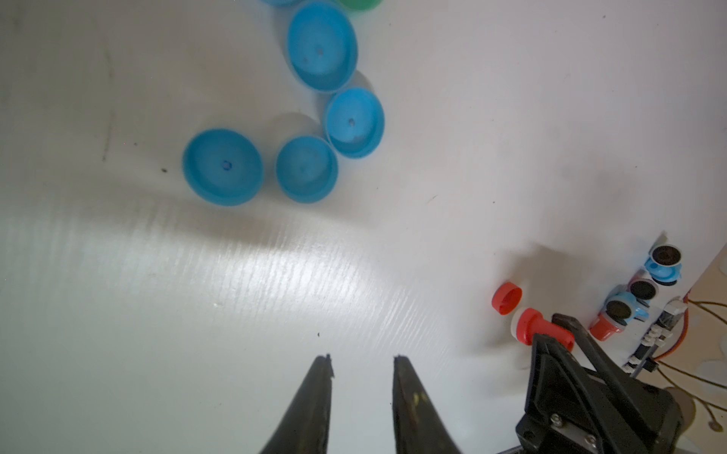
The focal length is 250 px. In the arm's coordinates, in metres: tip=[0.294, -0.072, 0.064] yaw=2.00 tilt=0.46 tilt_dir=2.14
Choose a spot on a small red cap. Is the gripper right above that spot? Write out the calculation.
Small red cap: pixel (508, 295)
Going straight down, the gripper lands at: (321, 289)
Error right in the image ≈ 0.158 m
Error up in the image ≈ -0.052 m
Image right, in the arm's axes = (cos(yaw), sin(yaw)) = (cos(2.00), sin(2.00)) = (-0.416, 0.909)
Image up, in the arm's axes = (-sin(yaw), cos(yaw)) = (-0.909, -0.416)
Move = error right · image right + error up · image up = 0.158 · (-0.416, 0.909) + (-0.052) · (-0.909, -0.416) = (-0.018, 0.165) m
Goal = tip + move = (0.294, -0.072) + (-0.018, 0.165) = (0.276, 0.093) m
Length of the move = √((-0.018)² + 0.165²) = 0.166 m
Lined up (within 0.02 m)? 0.166 ≥ 0.02, so no
